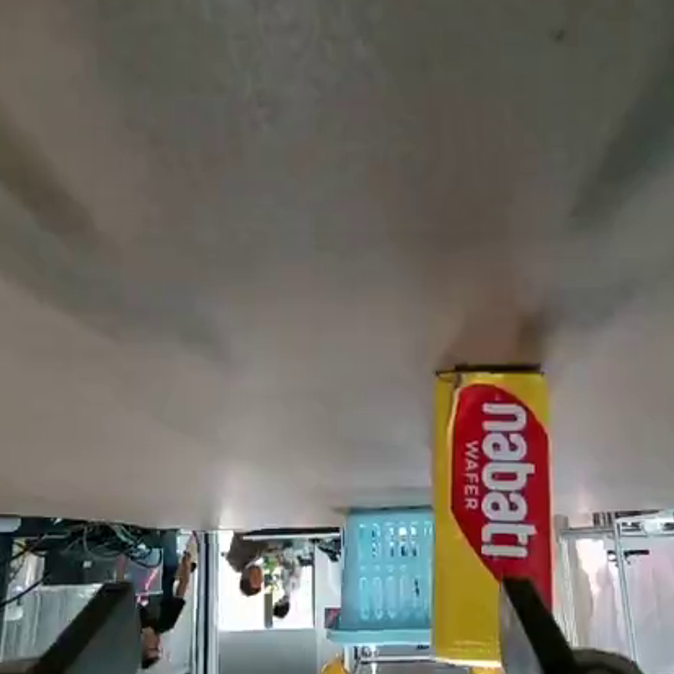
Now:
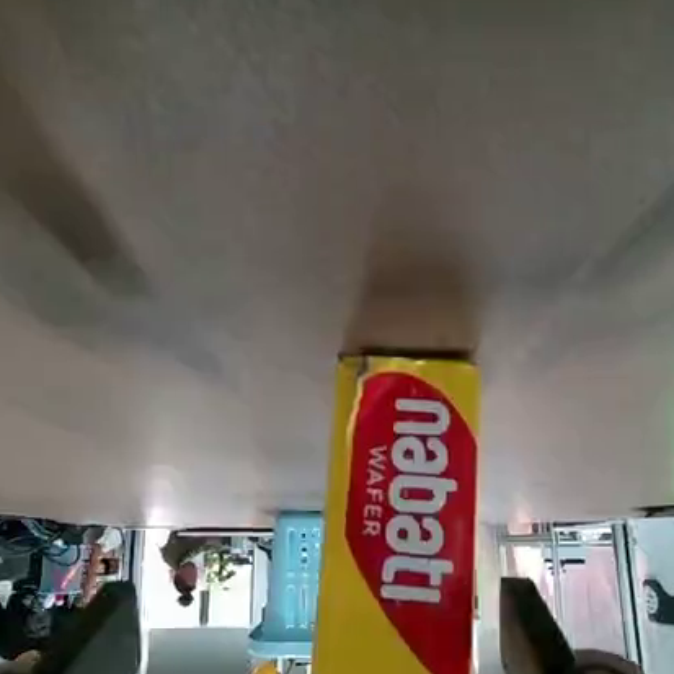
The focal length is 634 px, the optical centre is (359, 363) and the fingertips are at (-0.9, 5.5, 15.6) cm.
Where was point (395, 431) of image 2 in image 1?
[485, 429]
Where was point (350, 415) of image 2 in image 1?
[448, 418]
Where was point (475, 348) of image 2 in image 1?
[542, 361]
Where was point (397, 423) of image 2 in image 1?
[485, 422]
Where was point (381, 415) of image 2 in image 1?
[472, 417]
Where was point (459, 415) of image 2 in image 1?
[533, 414]
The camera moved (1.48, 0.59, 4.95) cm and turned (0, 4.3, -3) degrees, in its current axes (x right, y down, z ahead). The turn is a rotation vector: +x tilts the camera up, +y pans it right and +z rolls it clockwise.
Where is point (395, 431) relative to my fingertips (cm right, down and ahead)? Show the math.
In image 1: (485, 429)
Lens distortion: small
With the camera's turn undone = (485, 429) rotated by (0, -4.3, 3) degrees = (433, 433)
Disparity in x = 433 − 395 = 38 px
Pixels from centre = 433 − 359 = 74 px
Depth = (focal length × move right − pixels from centre × move ahead) ÷ disparity = (634 × 1.48 − 74 × 4.95) ÷ 38 = (938.32 − 366.3) ÷ 38 = 572.02 ÷ 38 = 15.1 cm
Right of the camera = (x − centre x) × depth ÷ focal length = (395 − 359) × 15.1 ÷ 634 = 0.9 cm
Down from the camera = (y − centre y) × depth ÷ focal length = (431 − 363) × 15.1 ÷ 634 = 1.6 cm
From the fingertips = (right, down, depth) − fingertips = (0.9, 1.6, 15.1) − (-0.9, 5.5, 15.6) = (1.8, -3.9, -0.5) cm
Between the fingers? no
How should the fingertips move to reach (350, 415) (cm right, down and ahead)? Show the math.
In image 1: (448, 418)
Lens distortion: small
With the camera's turn undone = (448, 418) rotated by (0, -4.3, 3) degrees = (397, 421)
Disparity in x = 397 − 350 = 47 px
Pixels from centre = 397 − 359 = 38 px
Depth = (focal length × move right − pixels from centre × move ahead) ÷ disparity = (634 × 1.48 − 38 × 4.95) ÷ 47 = (938.32 − 188.1) ÷ 47 = 750.22 ÷ 47 = 16.0 cm
Right of the camera = (x − centre x) × depth ÷ focal length = (350 − 359) × 16.0 ÷ 634 = -0.2 cm
Down from the camera = (y − centre y) × depth ÷ focal length = (415 − 363) × 16.0 ÷ 634 = 1.3 cm
From the fingertips = (right, down, depth) − fingertips = (-0.2, 1.3, 16.0) − (-0.9, 5.5, 15.6) = (0.7, -4.2, 0.4) cm
Between the fingers? no
